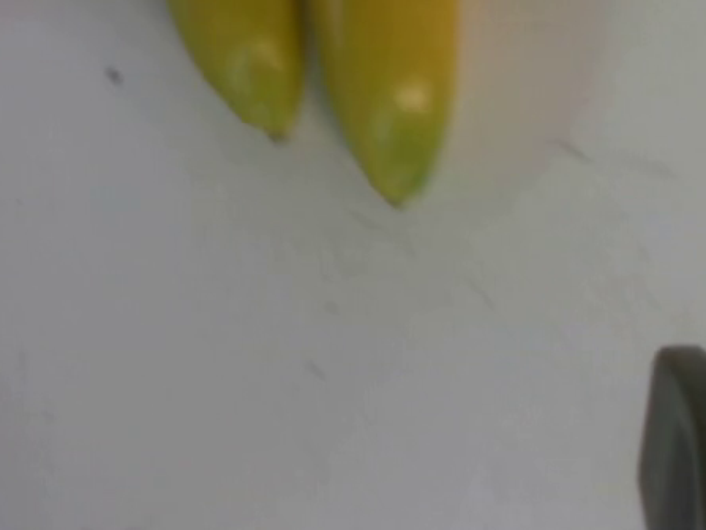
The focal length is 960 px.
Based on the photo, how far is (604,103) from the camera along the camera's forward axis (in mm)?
230

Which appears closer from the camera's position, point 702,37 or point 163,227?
point 702,37

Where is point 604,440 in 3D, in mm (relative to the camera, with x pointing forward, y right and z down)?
(241, 63, 44)

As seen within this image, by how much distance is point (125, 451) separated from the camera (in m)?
0.276

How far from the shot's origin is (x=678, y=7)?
223mm

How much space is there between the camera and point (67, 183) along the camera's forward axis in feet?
0.880

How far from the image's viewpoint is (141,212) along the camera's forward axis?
26.4 cm

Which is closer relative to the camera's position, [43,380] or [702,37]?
[702,37]

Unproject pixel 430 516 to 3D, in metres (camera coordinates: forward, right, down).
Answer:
(0.255, 0.020, 0.067)

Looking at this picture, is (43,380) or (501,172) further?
(43,380)

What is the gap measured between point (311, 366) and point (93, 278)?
0.220ft

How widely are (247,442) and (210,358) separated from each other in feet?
0.083

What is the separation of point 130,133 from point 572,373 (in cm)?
13.3

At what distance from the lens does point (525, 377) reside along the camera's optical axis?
244 mm

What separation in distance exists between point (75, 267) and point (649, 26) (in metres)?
0.165

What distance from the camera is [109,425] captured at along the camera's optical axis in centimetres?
27.6

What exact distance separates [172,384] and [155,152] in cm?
6.5

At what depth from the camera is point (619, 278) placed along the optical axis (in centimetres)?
23.5

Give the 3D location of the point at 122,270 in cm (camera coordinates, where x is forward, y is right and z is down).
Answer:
(26.8, -6.4, 0.2)

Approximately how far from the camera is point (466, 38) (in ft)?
0.775

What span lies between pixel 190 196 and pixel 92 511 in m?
0.098
